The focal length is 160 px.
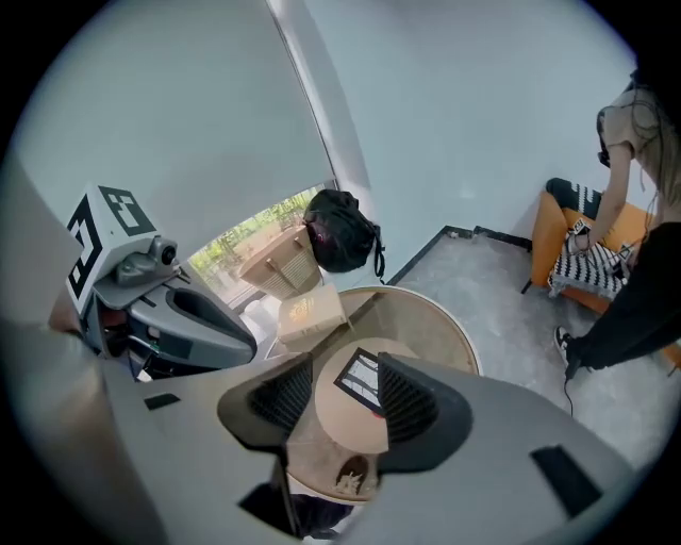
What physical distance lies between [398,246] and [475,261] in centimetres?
72.0

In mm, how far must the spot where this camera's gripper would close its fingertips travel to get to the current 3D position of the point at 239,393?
68

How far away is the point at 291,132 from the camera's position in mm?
602

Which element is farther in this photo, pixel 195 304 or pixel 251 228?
pixel 251 228

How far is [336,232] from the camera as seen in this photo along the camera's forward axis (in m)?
0.606

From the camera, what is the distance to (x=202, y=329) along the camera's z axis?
0.099 m

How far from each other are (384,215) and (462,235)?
43.64 inches

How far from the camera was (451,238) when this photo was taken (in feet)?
4.666

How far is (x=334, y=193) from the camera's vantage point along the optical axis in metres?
0.624

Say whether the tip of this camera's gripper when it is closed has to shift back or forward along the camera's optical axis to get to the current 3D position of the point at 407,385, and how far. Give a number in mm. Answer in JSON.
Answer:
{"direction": "back", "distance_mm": 33}

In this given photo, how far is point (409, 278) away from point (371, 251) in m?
0.516

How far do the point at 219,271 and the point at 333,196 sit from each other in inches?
32.69

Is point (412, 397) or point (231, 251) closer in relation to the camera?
point (412, 397)

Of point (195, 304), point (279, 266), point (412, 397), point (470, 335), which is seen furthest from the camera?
point (470, 335)

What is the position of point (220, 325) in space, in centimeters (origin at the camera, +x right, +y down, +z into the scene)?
(-11.7, 4.9, 12.8)

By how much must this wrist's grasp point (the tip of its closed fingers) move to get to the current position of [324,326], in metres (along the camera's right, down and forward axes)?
(-0.056, 0.110, 0.375)

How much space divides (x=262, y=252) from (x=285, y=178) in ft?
1.217

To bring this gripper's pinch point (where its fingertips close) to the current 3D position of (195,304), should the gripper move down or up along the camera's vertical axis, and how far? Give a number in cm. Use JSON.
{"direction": "up", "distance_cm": 2.2}

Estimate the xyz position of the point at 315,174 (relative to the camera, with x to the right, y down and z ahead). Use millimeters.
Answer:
(-150, -517, 758)

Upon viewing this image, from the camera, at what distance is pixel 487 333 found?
68.7cm

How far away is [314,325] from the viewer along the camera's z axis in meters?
0.479

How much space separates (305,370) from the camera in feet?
0.317

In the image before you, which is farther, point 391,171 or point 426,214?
point 426,214

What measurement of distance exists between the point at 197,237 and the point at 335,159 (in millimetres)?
768

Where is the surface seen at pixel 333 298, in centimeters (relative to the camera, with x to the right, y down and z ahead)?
(-3.6, 8.5, 53.8)

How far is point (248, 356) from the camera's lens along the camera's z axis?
0.119 metres

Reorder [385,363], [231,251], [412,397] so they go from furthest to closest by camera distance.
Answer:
[231,251] > [385,363] > [412,397]
